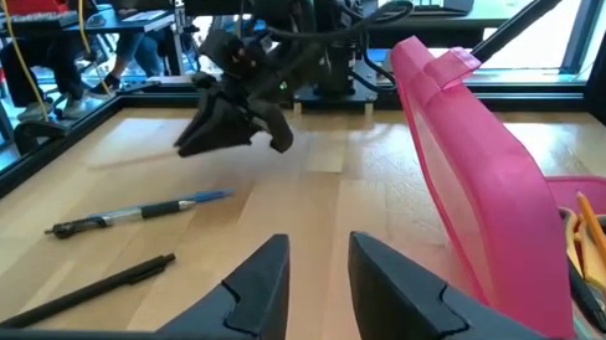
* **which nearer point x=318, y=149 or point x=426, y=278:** Point x=426, y=278
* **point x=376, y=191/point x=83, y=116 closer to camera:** Point x=376, y=191
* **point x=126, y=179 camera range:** 46.6 centimeters
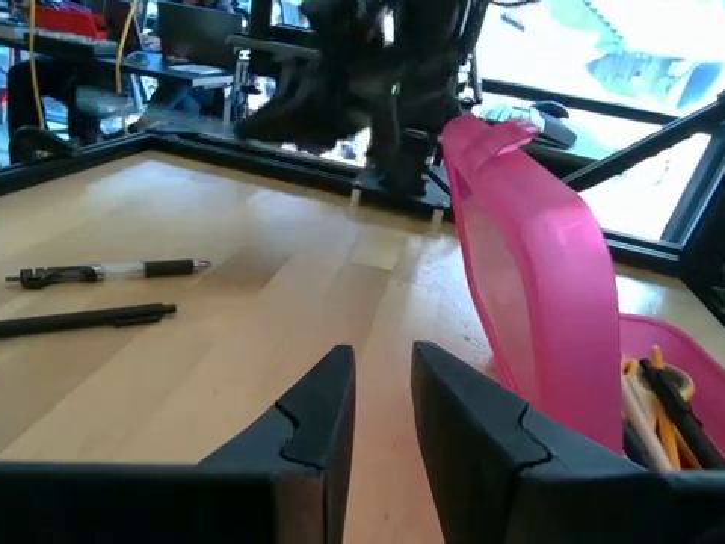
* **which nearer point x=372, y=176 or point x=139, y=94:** Point x=372, y=176
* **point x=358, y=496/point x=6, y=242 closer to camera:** Point x=358, y=496
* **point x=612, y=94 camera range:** 315.3 centimeters
